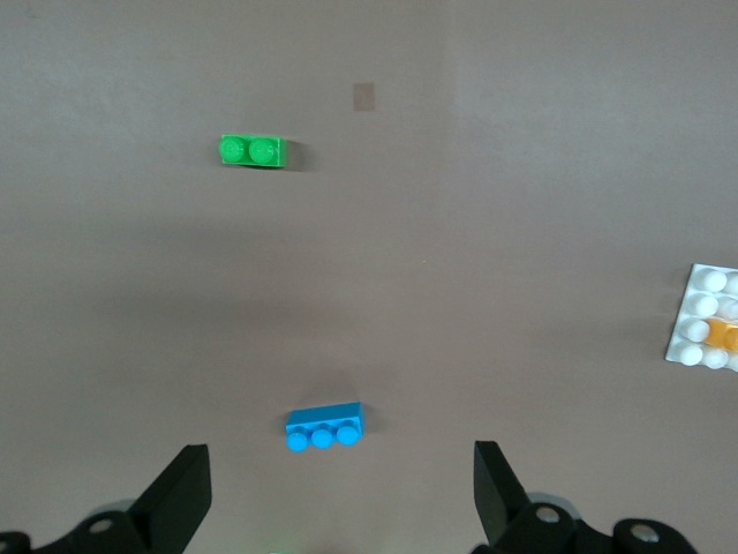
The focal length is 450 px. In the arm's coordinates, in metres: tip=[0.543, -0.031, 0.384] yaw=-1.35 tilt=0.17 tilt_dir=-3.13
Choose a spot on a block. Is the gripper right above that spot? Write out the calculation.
Block: at (324, 426)
Going straight down, the gripper lands at: (375, 250)
Error right in the image: about -0.067 m
Error up in the image: about -0.217 m
Image right, in the arm's axes = (cos(yaw), sin(yaw)) = (cos(-1.35), sin(-1.35)) = (0.219, -0.976)
Image up, in the arm's axes = (-sin(yaw), cos(yaw)) = (0.976, 0.219)
Move = error right * image right + error up * image up = -0.067 * (0.219, -0.976) + (-0.217) * (0.976, 0.219) = (-0.226, 0.018) m
New position = tip + move = (0.543, -0.031) + (-0.226, 0.018) = (0.317, -0.013) m
Distance to move = sqrt((-0.226)^2 + 0.018^2) = 0.227 m
Lined up (within 0.02 m)? 0.227 >= 0.02, so no
